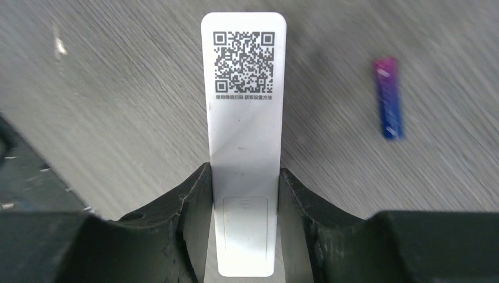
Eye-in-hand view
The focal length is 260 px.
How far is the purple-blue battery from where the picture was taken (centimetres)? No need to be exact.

13 centimeters

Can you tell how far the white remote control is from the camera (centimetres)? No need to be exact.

10 centimeters

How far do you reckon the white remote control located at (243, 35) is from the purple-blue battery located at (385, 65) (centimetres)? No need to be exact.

7 centimeters

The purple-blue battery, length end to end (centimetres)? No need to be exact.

4 centimeters

